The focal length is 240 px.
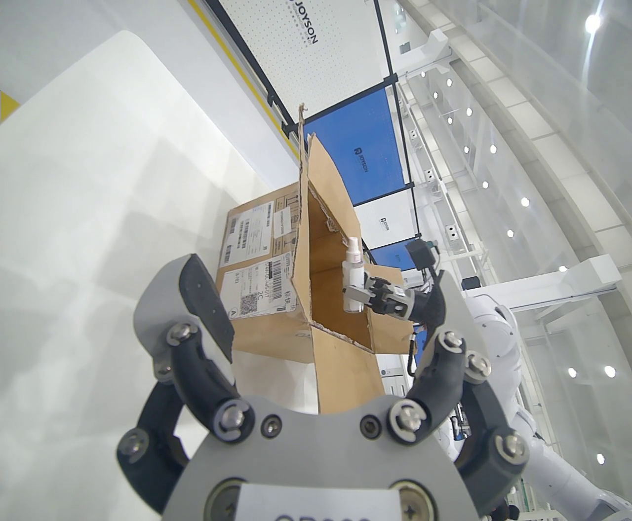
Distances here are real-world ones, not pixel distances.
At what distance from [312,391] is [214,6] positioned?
2428mm

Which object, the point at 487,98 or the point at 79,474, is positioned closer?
the point at 79,474

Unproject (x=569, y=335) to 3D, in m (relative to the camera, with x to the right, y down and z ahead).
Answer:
(6.517, 1.989, 5.739)

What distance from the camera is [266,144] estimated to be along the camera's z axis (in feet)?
6.545

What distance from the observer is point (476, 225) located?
658.0 cm

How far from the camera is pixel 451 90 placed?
22.298 feet

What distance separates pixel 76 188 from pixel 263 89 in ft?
7.840

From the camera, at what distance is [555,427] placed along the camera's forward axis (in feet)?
17.222

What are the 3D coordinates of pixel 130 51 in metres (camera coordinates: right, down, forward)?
(-0.267, -0.292, 0.298)

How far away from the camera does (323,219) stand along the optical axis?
464 mm

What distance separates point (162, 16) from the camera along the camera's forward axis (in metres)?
1.137

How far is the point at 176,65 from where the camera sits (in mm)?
1184

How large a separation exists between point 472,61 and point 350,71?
6387mm

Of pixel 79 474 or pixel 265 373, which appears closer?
pixel 79 474

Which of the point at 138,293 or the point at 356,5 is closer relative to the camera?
the point at 138,293

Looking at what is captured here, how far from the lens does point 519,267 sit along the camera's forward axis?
5.991m

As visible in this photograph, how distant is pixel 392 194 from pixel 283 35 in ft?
7.404

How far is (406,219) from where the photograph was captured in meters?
3.906

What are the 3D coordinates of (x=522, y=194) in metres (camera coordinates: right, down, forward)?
(5.023, -1.676, 5.678)

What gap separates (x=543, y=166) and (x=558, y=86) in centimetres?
161.7

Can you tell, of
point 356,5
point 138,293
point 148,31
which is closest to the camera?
point 138,293

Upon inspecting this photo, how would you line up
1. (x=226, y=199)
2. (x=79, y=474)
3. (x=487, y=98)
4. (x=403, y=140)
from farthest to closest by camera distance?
(x=487, y=98), (x=403, y=140), (x=226, y=199), (x=79, y=474)

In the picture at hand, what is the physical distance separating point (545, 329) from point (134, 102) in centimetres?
904.3
